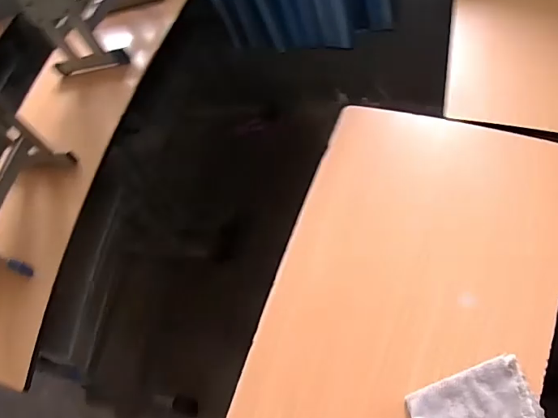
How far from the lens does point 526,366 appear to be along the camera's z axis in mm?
635

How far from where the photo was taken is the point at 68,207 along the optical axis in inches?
40.95

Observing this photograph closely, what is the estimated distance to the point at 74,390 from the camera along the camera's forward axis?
160.4 cm

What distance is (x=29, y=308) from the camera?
0.946m

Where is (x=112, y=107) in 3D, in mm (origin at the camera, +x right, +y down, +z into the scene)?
(-408, -260, 1167)

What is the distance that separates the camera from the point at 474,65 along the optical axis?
91.7cm

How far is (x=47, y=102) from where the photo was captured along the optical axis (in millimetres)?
1247

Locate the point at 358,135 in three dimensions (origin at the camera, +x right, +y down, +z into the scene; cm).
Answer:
(14.4, -13.8, 91.3)

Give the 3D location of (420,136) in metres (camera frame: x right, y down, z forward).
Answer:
(0.249, -0.137, 0.872)

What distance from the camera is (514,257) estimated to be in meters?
0.719

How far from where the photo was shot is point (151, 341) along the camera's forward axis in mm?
1601

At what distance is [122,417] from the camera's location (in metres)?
1.515
